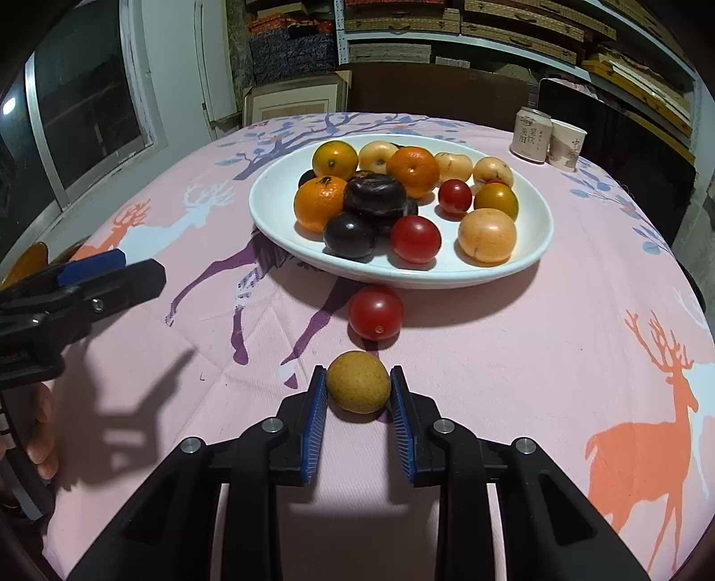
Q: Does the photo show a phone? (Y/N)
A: N
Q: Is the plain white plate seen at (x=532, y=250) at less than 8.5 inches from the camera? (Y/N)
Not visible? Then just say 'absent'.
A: Y
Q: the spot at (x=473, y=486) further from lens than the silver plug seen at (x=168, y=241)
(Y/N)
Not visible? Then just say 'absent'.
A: absent
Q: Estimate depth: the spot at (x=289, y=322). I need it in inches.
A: about 6.3 inches
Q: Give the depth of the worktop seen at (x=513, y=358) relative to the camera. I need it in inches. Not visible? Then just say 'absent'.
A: about 5.4 inches
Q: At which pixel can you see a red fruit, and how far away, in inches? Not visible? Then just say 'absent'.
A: (x=376, y=313), 5.3 inches
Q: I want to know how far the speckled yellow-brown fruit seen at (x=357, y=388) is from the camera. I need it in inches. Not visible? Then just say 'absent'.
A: about 4.3 inches
